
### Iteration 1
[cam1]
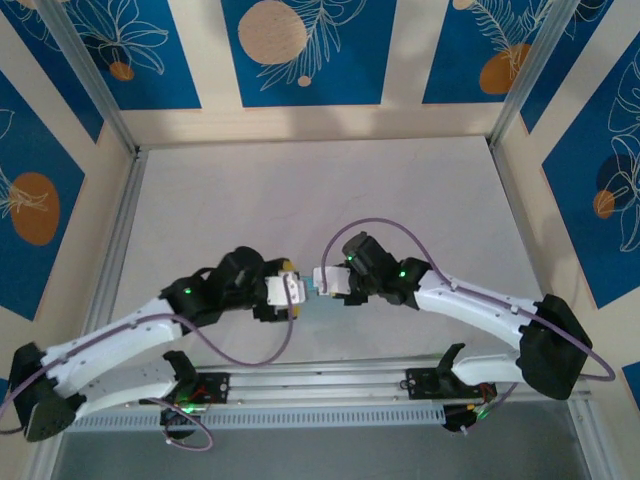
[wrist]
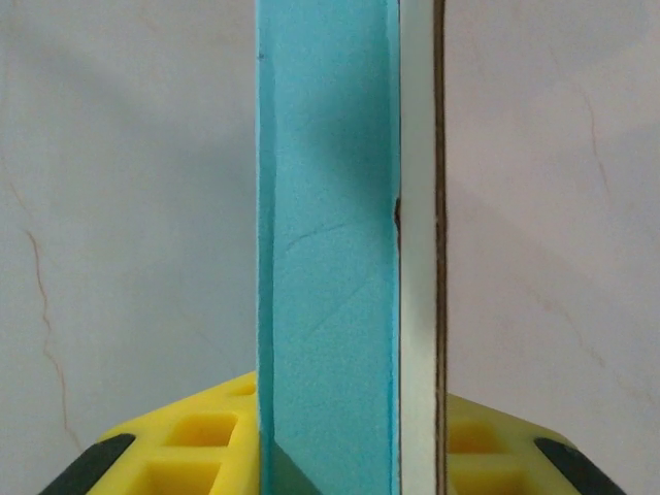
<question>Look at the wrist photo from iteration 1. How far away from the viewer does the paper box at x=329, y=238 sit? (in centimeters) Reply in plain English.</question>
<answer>The estimated depth of the paper box at x=329, y=238 from the camera is 6.5 cm.</answer>
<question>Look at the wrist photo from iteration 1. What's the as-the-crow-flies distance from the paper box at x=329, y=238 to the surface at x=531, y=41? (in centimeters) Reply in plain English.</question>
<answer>The paper box at x=329, y=238 and the surface at x=531, y=41 sit about 29.7 cm from each other.</answer>

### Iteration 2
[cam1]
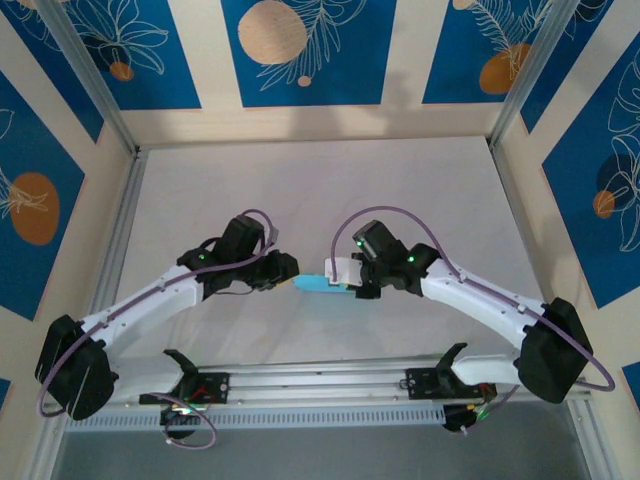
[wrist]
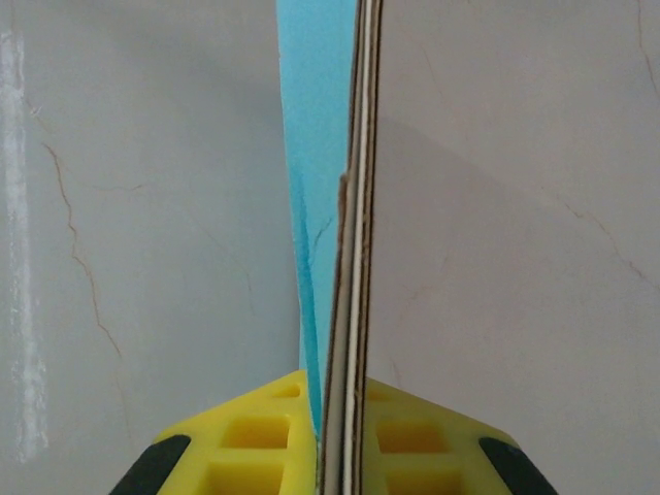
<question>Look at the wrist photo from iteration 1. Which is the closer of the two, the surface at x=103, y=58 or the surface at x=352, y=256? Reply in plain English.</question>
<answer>In the comparison between the surface at x=103, y=58 and the surface at x=352, y=256, the closer to the camera is the surface at x=352, y=256.</answer>
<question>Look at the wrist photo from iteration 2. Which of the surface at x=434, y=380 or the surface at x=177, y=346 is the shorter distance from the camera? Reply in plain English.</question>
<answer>The surface at x=434, y=380 and the surface at x=177, y=346 differ in depth, and the closer of them is the surface at x=177, y=346.</answer>

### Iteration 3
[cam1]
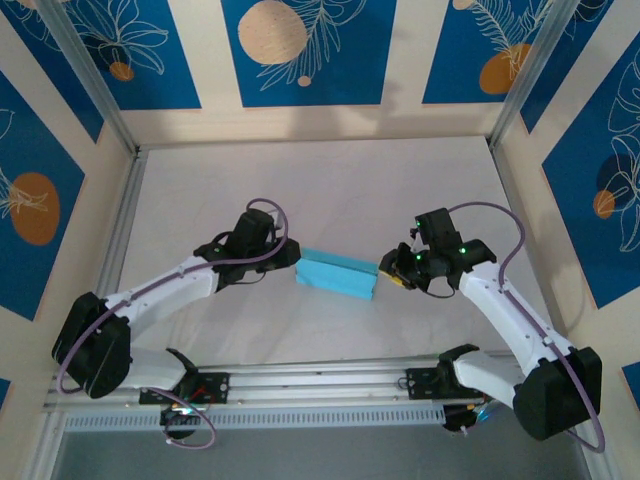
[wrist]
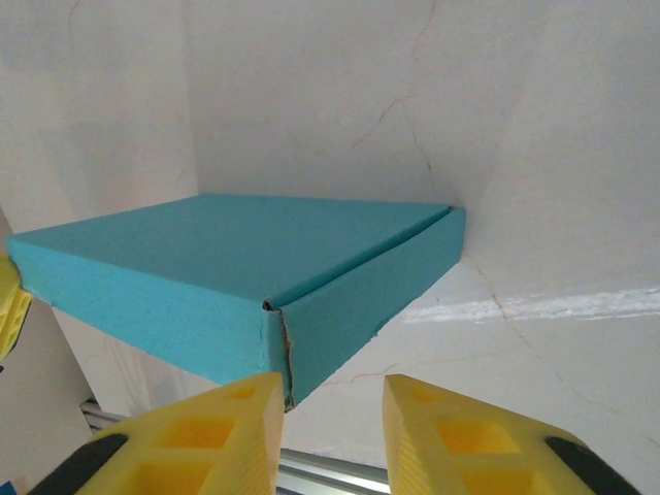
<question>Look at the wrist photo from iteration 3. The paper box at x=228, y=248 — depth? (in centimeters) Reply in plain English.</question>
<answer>Seen from the camera, the paper box at x=228, y=248 lies at a depth of 15.1 cm.</answer>
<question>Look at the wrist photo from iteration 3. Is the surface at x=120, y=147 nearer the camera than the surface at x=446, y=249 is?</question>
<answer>no</answer>
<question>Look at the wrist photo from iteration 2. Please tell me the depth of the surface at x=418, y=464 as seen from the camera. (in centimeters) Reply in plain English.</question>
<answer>Seen from the camera, the surface at x=418, y=464 lies at a depth of 5.9 cm.</answer>
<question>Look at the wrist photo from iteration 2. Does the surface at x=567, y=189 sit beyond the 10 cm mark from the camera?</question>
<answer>yes</answer>
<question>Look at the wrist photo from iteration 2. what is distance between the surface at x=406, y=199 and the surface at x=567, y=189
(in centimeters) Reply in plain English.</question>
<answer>The estimated distance from the surface at x=567, y=189 to the surface at x=406, y=199 is 11.0 cm.</answer>
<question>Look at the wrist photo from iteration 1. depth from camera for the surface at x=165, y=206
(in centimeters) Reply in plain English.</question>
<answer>The estimated depth of the surface at x=165, y=206 from the camera is 18.0 cm.</answer>
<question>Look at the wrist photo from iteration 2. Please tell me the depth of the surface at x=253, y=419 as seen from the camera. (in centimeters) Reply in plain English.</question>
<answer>As far as I can tell, the surface at x=253, y=419 is 7.2 cm from the camera.</answer>
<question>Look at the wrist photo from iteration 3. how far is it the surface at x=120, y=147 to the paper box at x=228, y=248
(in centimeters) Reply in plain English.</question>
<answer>From the surface at x=120, y=147 to the paper box at x=228, y=248 it is 26.3 cm.</answer>
